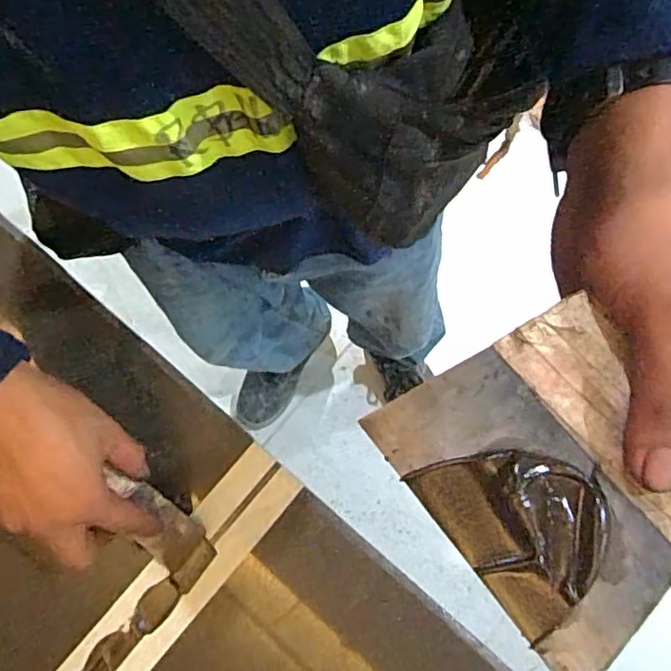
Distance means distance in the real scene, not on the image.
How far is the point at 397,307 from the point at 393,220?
0.42 m

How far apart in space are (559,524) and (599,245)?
0.10 m

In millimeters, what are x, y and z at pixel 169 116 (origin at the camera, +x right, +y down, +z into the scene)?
(-75, -100, 269)

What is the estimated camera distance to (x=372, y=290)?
73.3 cm

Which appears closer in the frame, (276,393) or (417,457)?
(417,457)

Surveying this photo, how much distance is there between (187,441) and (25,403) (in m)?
0.16

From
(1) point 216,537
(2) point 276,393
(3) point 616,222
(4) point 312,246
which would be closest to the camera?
(3) point 616,222

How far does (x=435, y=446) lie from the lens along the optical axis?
0.712ft

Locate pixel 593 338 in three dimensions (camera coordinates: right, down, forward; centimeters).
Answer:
(9.4, 0.1, 21.4)

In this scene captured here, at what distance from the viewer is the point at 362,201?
0.34 meters

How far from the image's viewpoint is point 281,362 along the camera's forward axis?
3.551 ft

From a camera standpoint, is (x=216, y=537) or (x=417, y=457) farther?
(x=216, y=537)

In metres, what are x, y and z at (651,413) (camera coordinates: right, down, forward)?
(0.103, 0.025, 0.190)

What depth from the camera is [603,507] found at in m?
0.20

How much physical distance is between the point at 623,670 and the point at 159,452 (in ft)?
3.70

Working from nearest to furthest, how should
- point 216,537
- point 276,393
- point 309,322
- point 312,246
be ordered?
1. point 216,537
2. point 312,246
3. point 309,322
4. point 276,393

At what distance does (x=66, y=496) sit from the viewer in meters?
0.37

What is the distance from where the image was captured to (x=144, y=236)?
1.895ft

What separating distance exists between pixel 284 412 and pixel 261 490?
0.84m

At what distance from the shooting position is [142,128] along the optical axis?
27.0 cm

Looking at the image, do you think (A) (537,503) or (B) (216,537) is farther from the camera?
(B) (216,537)

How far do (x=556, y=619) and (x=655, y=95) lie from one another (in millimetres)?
193

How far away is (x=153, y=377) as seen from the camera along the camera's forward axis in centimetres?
51.8
